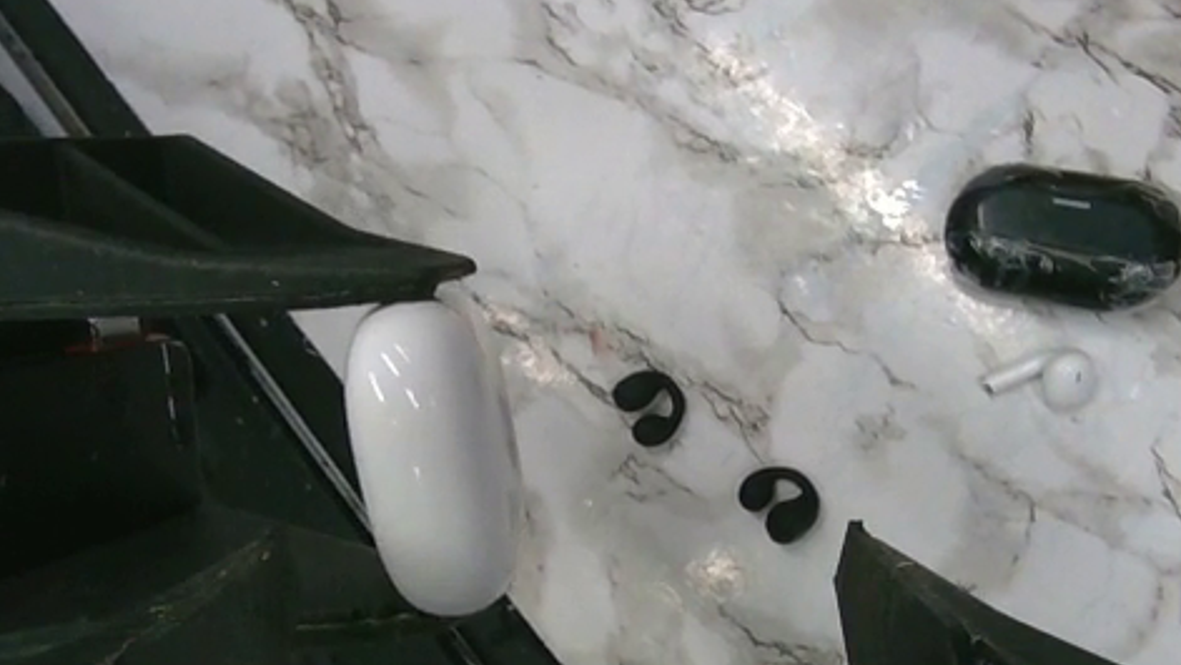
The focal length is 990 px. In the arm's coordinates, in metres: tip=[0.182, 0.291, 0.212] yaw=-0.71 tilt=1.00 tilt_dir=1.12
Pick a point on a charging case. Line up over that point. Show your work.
Charging case: pixel (1066, 234)
Where the gripper would land: (796, 529)
Offset right in the picture ~ 0.085 m
Offset up in the picture ~ 0.085 m
Picture right, in the arm's axes = (cos(yaw), sin(yaw)) = (cos(-0.71), sin(-0.71)) = (0.758, -0.652)
Picture up, in the arm's axes = (-sin(yaw), cos(yaw)) = (0.652, 0.758)
Move = offset right * picture right + offset up * picture up = 0.085 * (0.758, -0.652) + 0.085 * (0.652, 0.758) = (0.120, 0.009) m
New position = tip + move = (0.182, 0.291) + (0.120, 0.009) = (0.302, 0.300) m
Distance to move = sqrt(0.120**2 + 0.009**2) = 0.120 m
Lined up before moving (within 0.02 m)? 0.120 >= 0.02, so no
